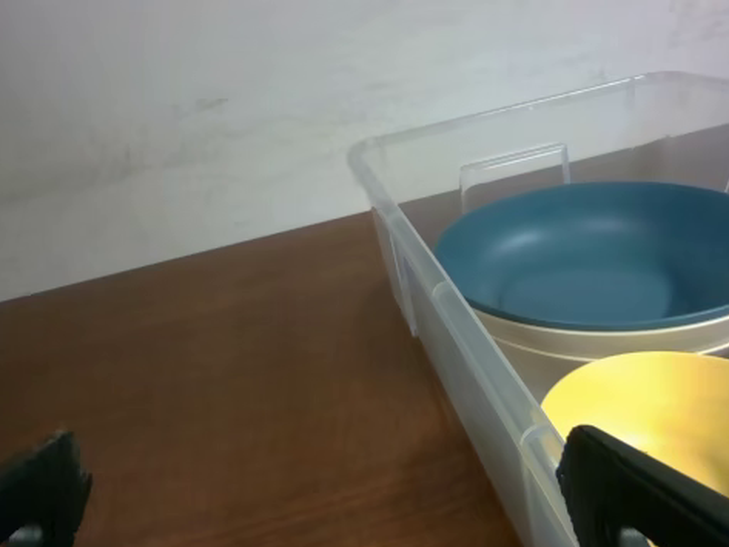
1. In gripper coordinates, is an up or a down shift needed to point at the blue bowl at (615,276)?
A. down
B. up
A.
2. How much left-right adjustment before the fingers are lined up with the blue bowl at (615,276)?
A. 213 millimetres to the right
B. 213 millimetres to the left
A.
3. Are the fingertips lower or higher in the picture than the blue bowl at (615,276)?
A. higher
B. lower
B.
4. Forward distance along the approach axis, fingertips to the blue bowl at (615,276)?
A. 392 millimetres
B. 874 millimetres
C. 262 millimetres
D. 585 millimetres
C.
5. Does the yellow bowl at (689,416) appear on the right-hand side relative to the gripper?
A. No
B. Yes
B.
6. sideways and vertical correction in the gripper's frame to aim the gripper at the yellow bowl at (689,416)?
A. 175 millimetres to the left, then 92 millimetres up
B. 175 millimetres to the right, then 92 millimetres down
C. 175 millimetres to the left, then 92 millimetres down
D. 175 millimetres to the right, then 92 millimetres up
B.
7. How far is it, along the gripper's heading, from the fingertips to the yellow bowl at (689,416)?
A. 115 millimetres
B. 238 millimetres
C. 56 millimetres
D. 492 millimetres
A.
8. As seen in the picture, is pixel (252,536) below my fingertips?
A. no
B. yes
B.
